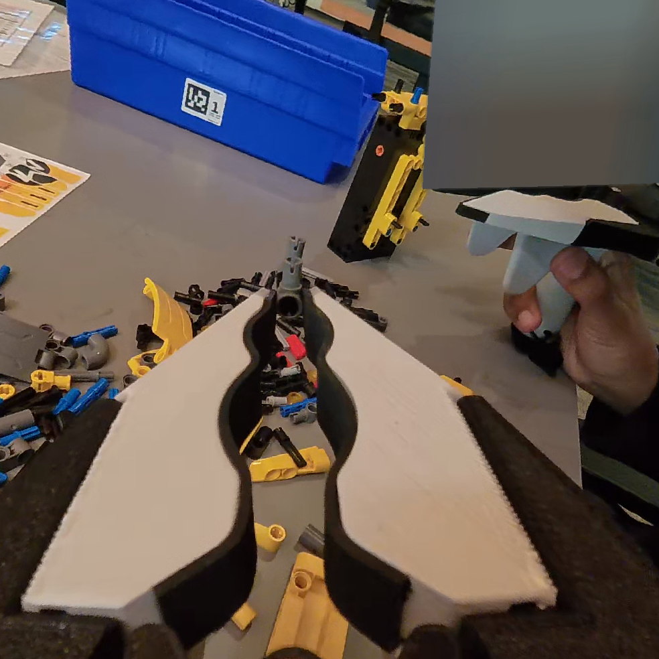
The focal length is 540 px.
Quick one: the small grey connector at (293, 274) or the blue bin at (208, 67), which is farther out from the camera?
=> The blue bin is more distant.
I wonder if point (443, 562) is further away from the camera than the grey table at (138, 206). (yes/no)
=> no
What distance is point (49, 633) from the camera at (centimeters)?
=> The depth is 5.7 centimeters.
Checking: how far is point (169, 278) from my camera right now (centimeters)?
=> Roughly 32.4 centimeters.
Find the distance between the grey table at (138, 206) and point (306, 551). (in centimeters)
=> Approximately 27.4 centimeters.
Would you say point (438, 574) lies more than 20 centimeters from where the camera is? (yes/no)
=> no
